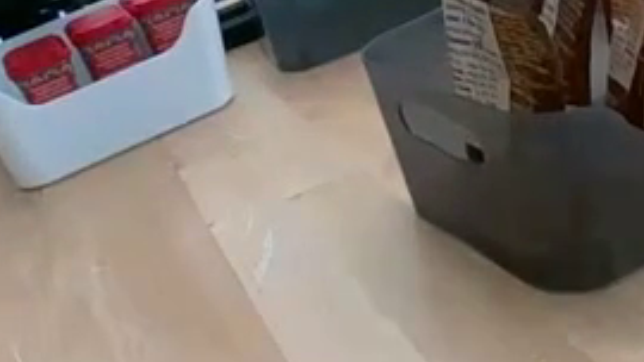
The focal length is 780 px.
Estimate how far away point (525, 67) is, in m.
0.273
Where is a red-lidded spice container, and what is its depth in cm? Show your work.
Pixel: (41, 63)
Edges: (15, 81), (72, 57)
Apparent span = √((72 - 15)² + (81 - 57)²) = 62 px
Physical span ≈ 4.5 cm
Depth = focal length · physical span / apparent span = 780 · 4.5 / 62 = 56.6 cm
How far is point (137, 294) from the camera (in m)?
0.405
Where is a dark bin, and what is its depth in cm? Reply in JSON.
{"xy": [576, 194], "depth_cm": 27.0}
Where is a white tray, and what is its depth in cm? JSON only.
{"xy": [51, 139], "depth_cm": 54.5}
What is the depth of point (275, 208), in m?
0.434
